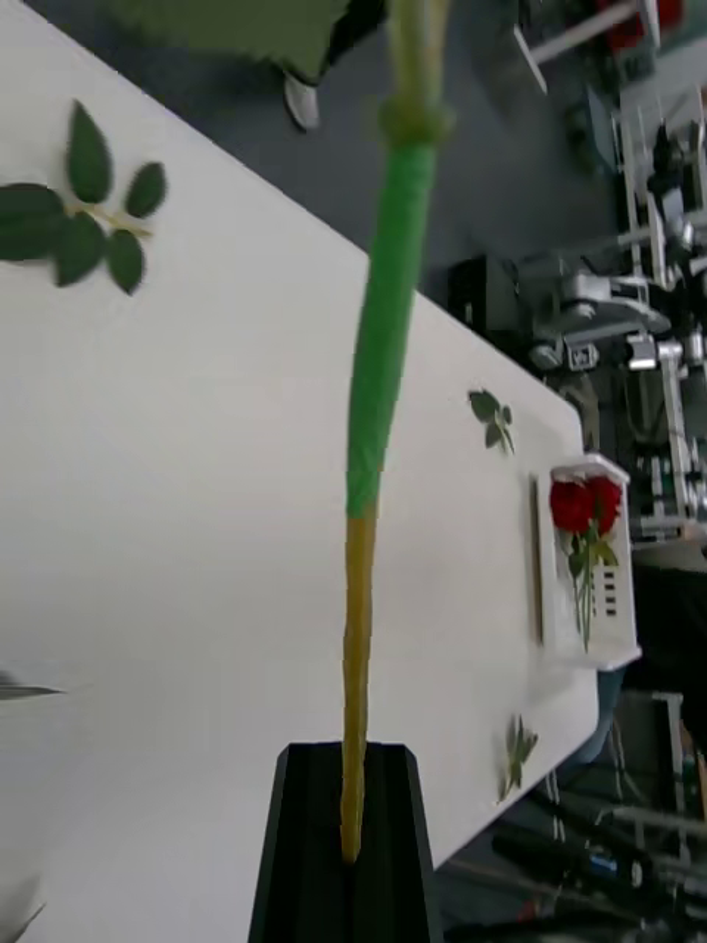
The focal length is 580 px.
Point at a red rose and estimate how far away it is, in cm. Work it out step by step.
Position in the image: (570, 506)
Edge pixels: (571, 482), (571, 532)
Apparent span = 532 - 482 = 50 px
True span ≈ 8.9 cm
Distance from the camera = focal length * true span / apparent span = 580 * 8.9 / 50 = 103.2 cm
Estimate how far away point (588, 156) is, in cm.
516.7
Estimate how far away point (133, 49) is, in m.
1.349
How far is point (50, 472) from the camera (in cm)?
36.8
